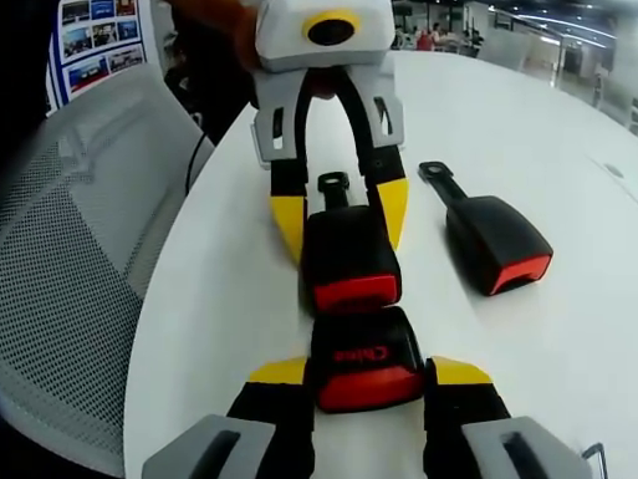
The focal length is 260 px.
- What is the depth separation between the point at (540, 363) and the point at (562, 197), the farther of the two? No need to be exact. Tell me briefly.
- 3 in, approximately.
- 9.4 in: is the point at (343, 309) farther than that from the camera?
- no
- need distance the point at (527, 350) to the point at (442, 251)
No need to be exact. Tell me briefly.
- 3 in
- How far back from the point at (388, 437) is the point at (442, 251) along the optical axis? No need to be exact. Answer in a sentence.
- My estimate is 3 in.
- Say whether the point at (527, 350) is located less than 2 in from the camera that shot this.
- no
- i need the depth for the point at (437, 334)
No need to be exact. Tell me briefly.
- Around 5 in.
